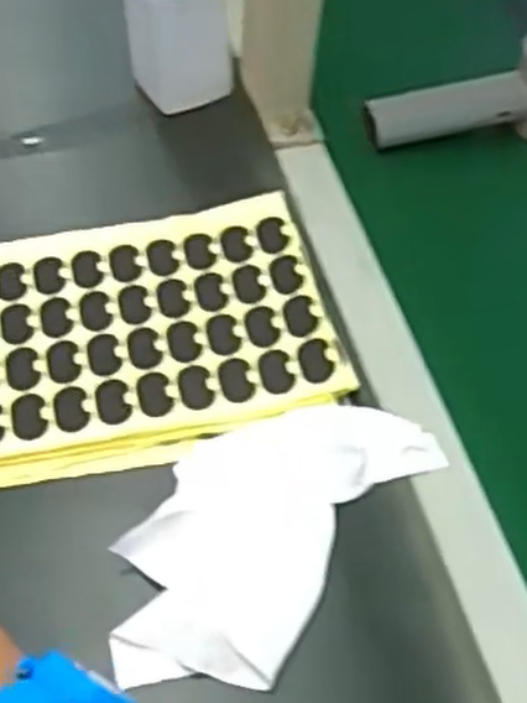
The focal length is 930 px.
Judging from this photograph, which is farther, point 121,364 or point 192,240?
point 192,240

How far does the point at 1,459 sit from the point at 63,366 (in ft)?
0.212

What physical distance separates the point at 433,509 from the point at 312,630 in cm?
9.6

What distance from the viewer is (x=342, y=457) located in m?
0.455

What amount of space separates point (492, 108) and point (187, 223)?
0.223 meters

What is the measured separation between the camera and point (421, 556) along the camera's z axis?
1.423 feet

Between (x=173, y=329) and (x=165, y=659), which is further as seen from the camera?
(x=173, y=329)

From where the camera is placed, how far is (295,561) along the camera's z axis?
429mm

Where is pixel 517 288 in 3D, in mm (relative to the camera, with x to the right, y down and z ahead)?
(166, -39, 618)

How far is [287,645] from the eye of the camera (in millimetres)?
408

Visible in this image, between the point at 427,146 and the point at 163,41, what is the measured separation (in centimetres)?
18.3

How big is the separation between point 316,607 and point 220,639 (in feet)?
0.155

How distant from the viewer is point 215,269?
21.59 inches

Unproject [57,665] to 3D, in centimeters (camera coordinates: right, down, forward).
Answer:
(-6.4, 9.6, 27.5)

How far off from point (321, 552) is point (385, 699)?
7.6 centimetres

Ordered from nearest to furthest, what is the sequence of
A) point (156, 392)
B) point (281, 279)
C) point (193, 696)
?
1. point (193, 696)
2. point (156, 392)
3. point (281, 279)

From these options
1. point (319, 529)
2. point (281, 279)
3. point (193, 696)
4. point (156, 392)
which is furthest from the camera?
point (281, 279)

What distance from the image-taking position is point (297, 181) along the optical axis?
607 mm

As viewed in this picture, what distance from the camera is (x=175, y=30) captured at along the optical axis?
615 mm

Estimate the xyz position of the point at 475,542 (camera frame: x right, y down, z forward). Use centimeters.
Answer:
(10.7, 9.6, 45.9)

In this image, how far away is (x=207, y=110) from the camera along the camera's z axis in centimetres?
65.6

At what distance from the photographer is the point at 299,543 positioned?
43.3 centimetres

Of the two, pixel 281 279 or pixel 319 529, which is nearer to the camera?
pixel 319 529
